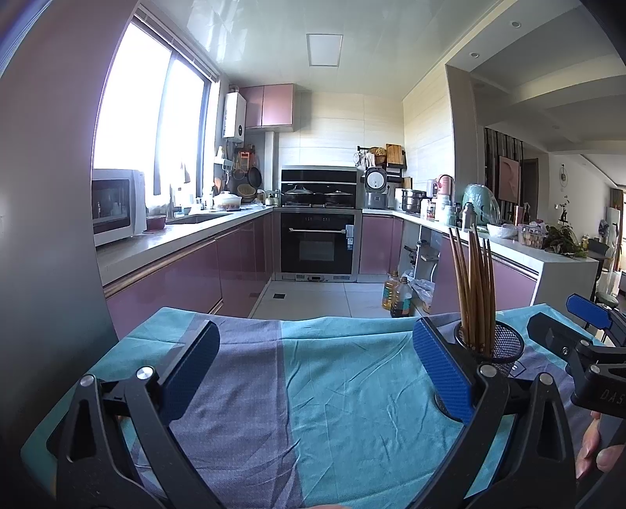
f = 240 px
The cup at <497, 349> lies at a distance from the oven at <319, 243> of about 2.280 m.
Relative to the camera, the oven at <319, 243> sits at a depth of 2.472 m.
Measured point to point, point <414, 112> and point <212, 302> are 2.735 m apart.
From the camera's viewpoint, the closer of point <414, 112> and the cup at <497, 349> is the cup at <497, 349>.
